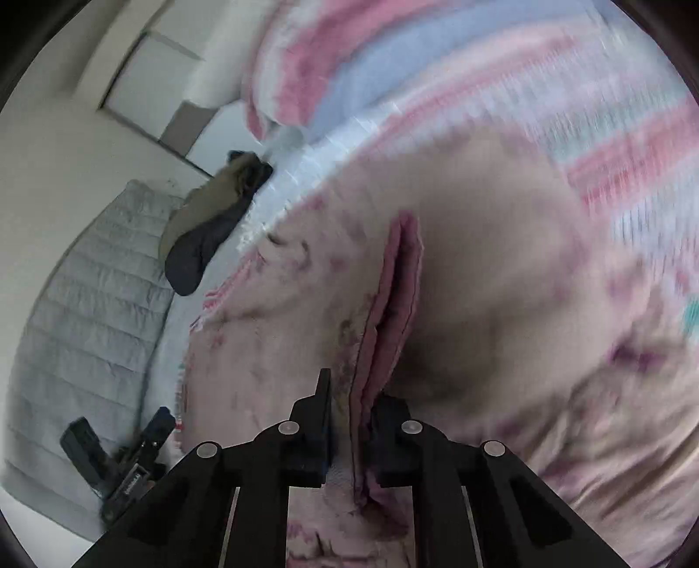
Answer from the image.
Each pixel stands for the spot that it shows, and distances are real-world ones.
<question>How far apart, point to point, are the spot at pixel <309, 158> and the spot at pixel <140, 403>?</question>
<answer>About 0.925 m apart.</answer>
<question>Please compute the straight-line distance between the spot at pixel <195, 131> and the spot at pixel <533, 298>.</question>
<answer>My estimate is 2.161 m.</answer>
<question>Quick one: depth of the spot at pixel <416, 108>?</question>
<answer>Close to 0.335 m.</answer>
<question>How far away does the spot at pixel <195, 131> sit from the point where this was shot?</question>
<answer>It's 1.399 m away.</answer>
